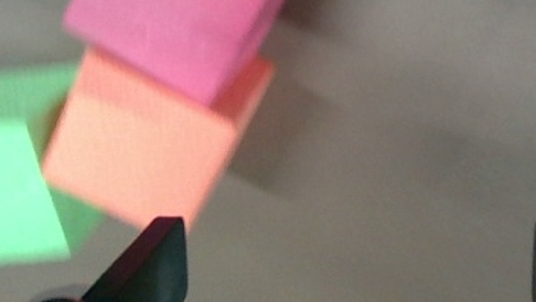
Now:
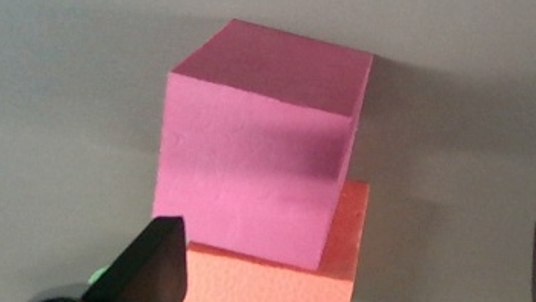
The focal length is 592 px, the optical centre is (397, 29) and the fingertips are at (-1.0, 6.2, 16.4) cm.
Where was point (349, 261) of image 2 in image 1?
[238, 113]
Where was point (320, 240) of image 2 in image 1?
[219, 78]
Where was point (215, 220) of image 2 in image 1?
[127, 32]
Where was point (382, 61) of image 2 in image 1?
out of view
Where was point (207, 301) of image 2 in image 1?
[95, 109]
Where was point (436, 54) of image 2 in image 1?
out of view
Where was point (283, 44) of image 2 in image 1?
out of view
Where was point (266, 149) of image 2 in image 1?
out of view
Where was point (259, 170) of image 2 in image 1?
out of view
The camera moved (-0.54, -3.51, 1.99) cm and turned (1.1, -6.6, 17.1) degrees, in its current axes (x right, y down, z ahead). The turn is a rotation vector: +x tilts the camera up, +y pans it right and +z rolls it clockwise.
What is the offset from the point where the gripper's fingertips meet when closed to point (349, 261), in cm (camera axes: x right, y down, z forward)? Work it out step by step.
Match in image 1: (238, 113)
Lens distortion: small
Corrected for the turn = (238, 113) rotated by (-1.1, 6.6, -17.1) degrees = (340, 155)
Disparity in y = 155 - 261 = -106 px
Pixels from centre = 155 - 29 = 126 px
Depth = (focal length * move down - pixels from centre * move ahead) / disparity = (592 * (-3.51) - 126 * 1.99) / (-106) = (-2077.92 - 250.74) / (-106) = -2328.66 / (-106) = 22.0 cm
Right of the camera = (x - centre x) * depth / focal length = (349 - 397) * 22.0 / 592 = -1.8 cm
Down from the camera = (y - centre y) * depth / focal length = (261 - 29) * 22.0 / 592 = 8.6 cm
Offset = (right, down, depth) - fingertips = (-1.8, 8.6, 22.0) - (-1.0, 6.2, 16.4) = (-0.8, 2.4, 5.6) cm
Would closing now pinch that exact spot? no
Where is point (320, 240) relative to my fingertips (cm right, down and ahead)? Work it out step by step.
Match in image 1: (219, 78)
Lens distortion: small
Corrected for the turn = (219, 78) rotated by (-1.1, 6.6, -17.1) degrees = (313, 127)
Disparity in y = 127 - 240 = -113 px
Pixels from centre = 127 - 29 = 98 px
Depth = (focal length * move down - pixels from centre * move ahead) / disparity = (592 * (-3.51) - 98 * 1.99) / (-113) = (-2077.92 - 195.02) / (-113) = -2272.94 / (-113) = 20.1 cm
Right of the camera = (x - centre x) * depth / focal length = (320 - 397) * 20.1 / 592 = -2.6 cm
Down from the camera = (y - centre y) * depth / focal length = (240 - 29) * 20.1 / 592 = 7.2 cm
Offset = (right, down, depth) - fingertips = (-2.6, 7.2, 20.1) - (-1.0, 6.2, 16.4) = (-1.6, 1.0, 3.7) cm
Would closing now pinch that exact spot? no
